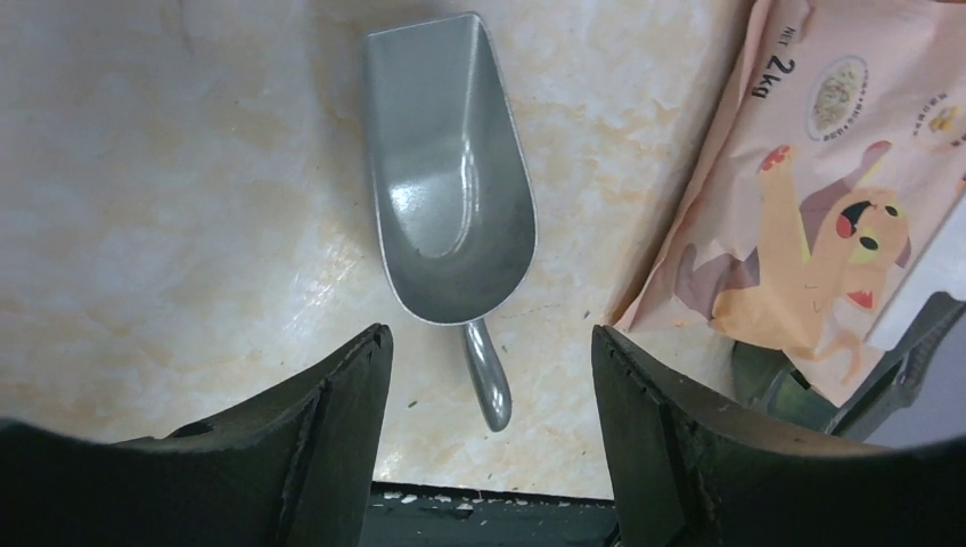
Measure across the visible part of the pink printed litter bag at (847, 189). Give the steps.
Real span ≈ 16.9 cm
Edge pixels: (710, 131), (936, 228)
Apparent span = √((936 - 710)² + (228 - 131)²) = 246 px
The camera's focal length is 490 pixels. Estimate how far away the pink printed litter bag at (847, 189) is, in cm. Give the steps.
Distance = focal length × real span / apparent span = 490 × 16.9 / 246 = 33.7 cm
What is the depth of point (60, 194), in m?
0.176
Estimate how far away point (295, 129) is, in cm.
20.7
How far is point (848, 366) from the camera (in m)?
0.366
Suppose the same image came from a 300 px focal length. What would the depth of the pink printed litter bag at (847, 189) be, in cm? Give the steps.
Distance = focal length × real span / apparent span = 300 × 16.9 / 246 = 20.6 cm
